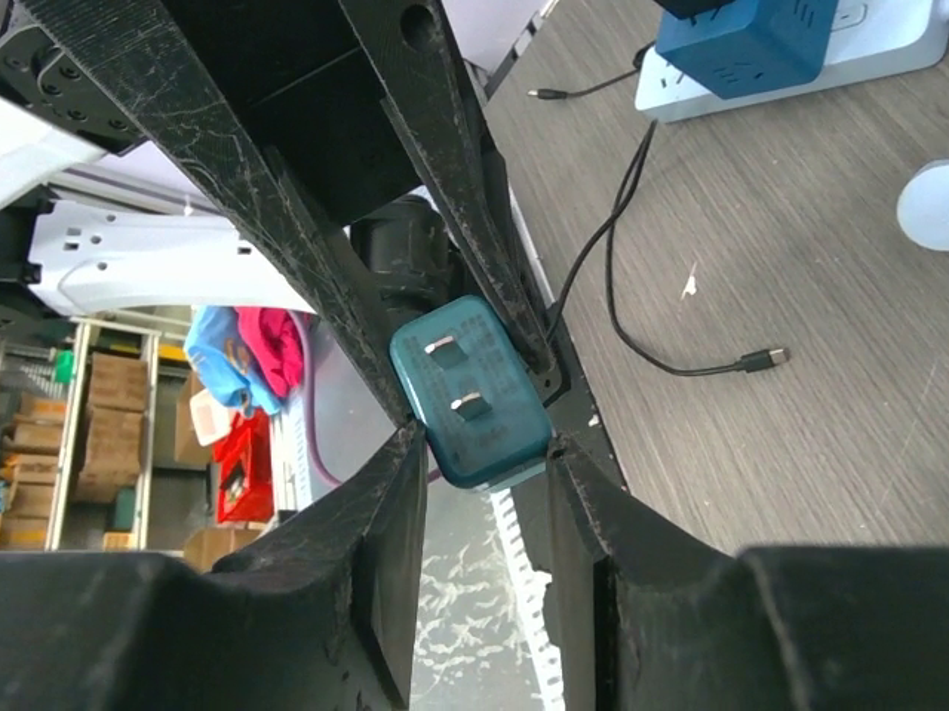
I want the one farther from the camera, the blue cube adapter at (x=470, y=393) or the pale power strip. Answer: The pale power strip, by depth.
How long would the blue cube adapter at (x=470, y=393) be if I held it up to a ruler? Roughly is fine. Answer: My estimate is 0.04 m.
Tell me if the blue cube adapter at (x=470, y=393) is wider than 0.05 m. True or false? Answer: false
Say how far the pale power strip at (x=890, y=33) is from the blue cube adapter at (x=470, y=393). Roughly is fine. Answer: Around 0.29 m.
